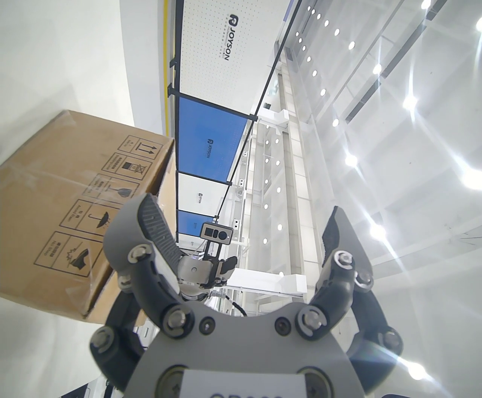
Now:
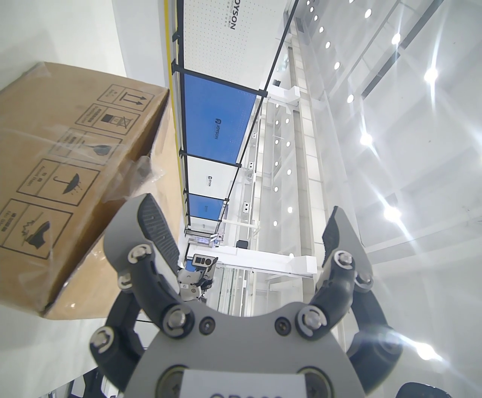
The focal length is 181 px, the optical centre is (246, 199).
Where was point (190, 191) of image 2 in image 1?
[180, 208]
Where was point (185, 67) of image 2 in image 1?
[181, 91]
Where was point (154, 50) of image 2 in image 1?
[153, 75]
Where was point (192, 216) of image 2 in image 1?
[180, 233]
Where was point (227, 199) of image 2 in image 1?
[217, 216]
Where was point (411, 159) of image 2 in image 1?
[393, 180]
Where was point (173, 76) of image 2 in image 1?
[168, 98]
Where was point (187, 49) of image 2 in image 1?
[183, 75]
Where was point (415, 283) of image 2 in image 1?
[403, 301]
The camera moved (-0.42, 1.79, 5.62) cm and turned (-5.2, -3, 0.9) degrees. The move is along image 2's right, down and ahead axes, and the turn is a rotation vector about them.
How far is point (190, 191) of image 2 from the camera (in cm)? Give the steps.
In image 1: (180, 208)
Lens distortion: small
Without the rotation = (180, 208) rotated by (5.2, 3, -0.9) degrees = (191, 192)
Parallax in x = 191 − 190 = 1 px, too small to triangulate
Depth ≈ 455.5 cm
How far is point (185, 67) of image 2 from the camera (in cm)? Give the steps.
In image 1: (181, 91)
Lens distortion: too large to triangulate
Depth ≈ 209.2 cm
